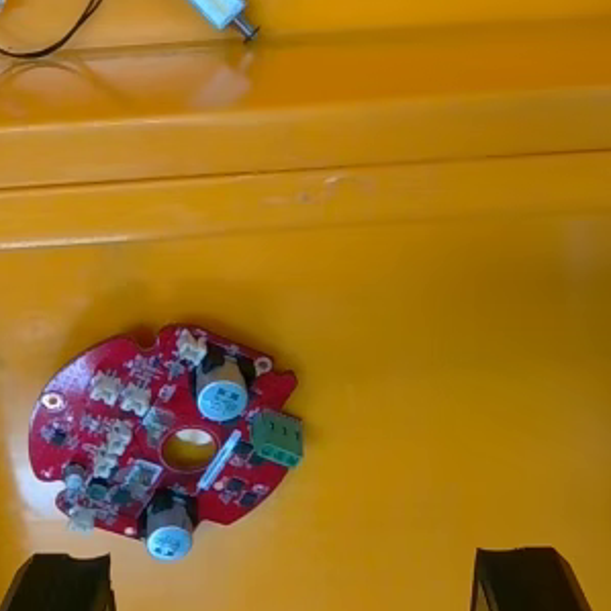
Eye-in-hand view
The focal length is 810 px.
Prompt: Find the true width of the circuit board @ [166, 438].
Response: approximately 9.5 centimetres

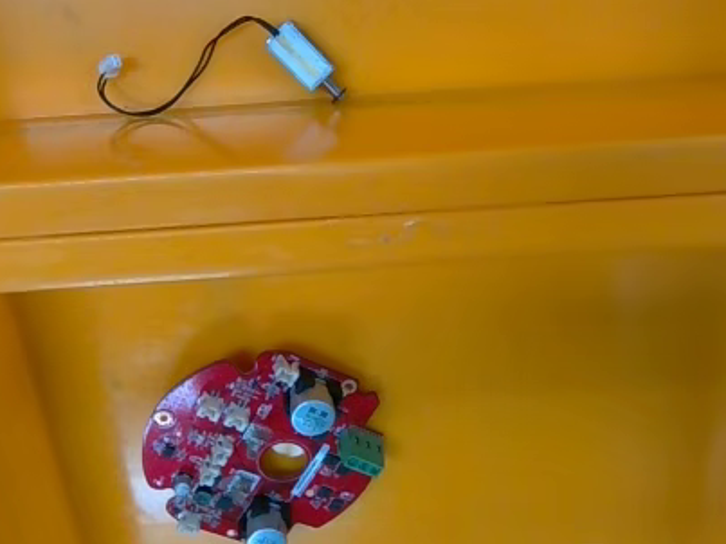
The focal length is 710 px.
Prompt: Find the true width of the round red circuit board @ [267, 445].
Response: approximately 9.5 centimetres

